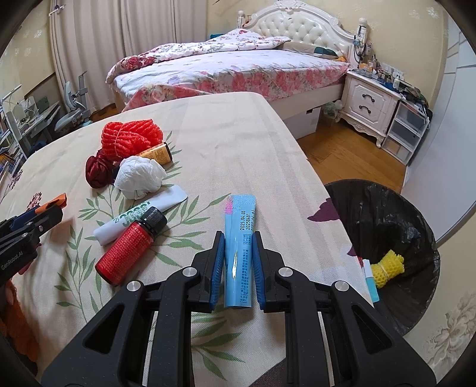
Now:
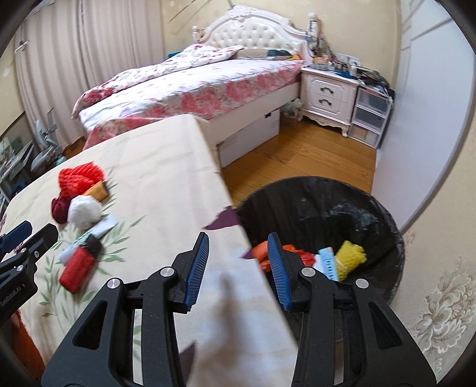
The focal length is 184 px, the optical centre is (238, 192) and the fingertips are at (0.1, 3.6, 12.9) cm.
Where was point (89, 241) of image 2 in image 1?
[151, 218]
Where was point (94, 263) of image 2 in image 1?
[151, 247]
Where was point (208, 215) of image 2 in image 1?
[312, 205]
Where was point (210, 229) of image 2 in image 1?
[315, 221]
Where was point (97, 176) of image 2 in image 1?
[156, 137]
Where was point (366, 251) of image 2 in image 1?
[405, 262]
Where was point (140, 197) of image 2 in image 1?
[220, 170]
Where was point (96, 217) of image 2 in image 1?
[156, 186]
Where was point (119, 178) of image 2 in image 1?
[183, 144]
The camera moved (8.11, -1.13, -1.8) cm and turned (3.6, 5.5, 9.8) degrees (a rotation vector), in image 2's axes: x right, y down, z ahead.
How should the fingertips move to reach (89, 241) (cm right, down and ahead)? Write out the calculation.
Match in image 1: (151, 218)
Lens distortion: too large to triangulate
Depth by eye ~ 13.9 cm
Right of the camera ~ -15.5 cm
Down from the camera ~ 5.2 cm
Offset = (right, down, depth) - fingertips = (-15.5, 5.2, 13.9) - (0.1, 3.6, 12.9) = (-15.6, 1.6, 1.0) cm
Between the fingers? no
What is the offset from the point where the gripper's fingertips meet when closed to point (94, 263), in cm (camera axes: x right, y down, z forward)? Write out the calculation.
Match in image 1: (151, 247)
Lens distortion: too large to triangulate
Depth by eye ~ 14.0 cm
Right of the camera ~ -15.5 cm
Down from the camera ~ 7.6 cm
Offset = (right, down, depth) - fingertips = (-15.5, 7.6, 14.0) - (0.1, 3.6, 12.9) = (-15.6, 4.0, 1.1) cm
Between the fingers? no
